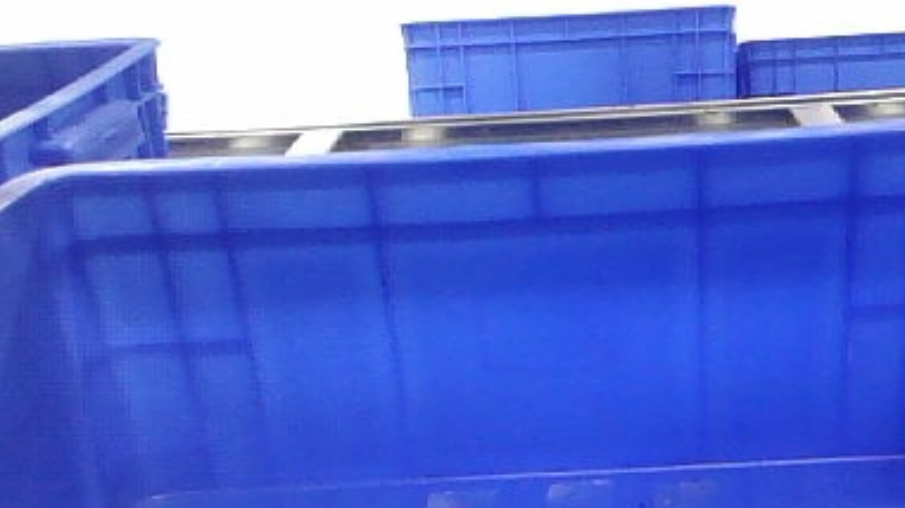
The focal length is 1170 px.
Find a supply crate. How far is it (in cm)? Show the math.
Pixel: (618, 55)
Edges: (408, 70), (736, 52)
Span in the image = √((736 − 408)² + (70 − 52)²) = 328 px
Physical span ≈ 42.2 cm
Distance from the camera = focal length × physical span / span in the image = 1170 × 42.2 / 328 = 150.5 cm
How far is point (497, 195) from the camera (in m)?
0.494
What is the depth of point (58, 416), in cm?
48.7
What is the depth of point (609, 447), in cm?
54.7
